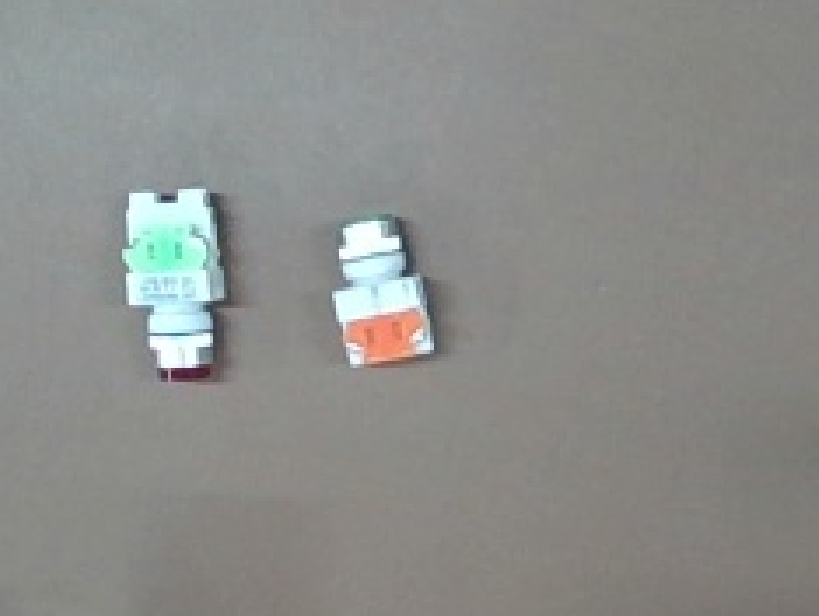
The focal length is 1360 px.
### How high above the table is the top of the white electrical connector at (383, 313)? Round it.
Its top is 3 cm up.

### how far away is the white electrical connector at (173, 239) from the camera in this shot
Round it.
Maybe 59 cm.

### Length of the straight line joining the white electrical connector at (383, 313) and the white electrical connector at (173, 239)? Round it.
Close to 10 cm.

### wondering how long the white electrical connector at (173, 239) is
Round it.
I'd guess 8 cm.

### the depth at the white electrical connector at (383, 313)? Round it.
The white electrical connector at (383, 313) sits about 59 cm away.

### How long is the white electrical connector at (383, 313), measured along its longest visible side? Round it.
I'd put the white electrical connector at (383, 313) at 6 cm.

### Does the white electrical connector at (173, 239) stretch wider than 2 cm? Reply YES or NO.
YES

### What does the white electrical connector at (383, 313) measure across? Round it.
4 cm wide.

